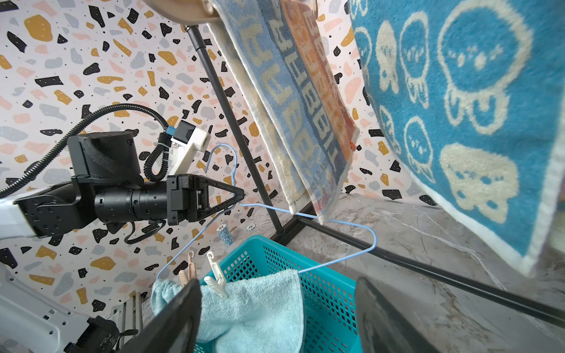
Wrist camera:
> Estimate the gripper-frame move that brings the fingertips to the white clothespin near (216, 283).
10.2 centimetres left, 20.1 centimetres down, 15.0 centimetres forward
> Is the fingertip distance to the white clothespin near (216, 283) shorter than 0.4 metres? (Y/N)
Y
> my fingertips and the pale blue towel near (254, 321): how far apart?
~29.8 centimetres
